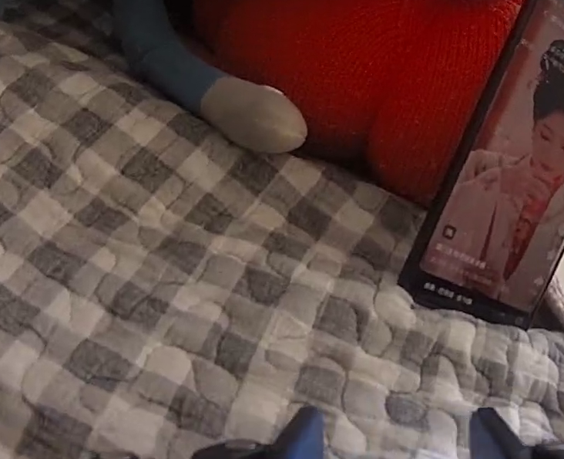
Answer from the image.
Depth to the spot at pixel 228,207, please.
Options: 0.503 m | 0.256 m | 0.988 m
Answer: 0.256 m
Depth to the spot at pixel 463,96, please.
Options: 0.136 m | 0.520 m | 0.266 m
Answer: 0.266 m
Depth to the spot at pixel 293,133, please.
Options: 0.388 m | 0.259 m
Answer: 0.259 m
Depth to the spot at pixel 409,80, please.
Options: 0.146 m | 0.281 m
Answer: 0.281 m
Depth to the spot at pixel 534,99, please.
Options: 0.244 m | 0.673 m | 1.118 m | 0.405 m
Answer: 0.244 m
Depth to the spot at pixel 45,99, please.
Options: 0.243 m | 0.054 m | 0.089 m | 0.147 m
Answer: 0.243 m
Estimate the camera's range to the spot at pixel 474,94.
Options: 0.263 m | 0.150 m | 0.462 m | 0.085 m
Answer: 0.263 m
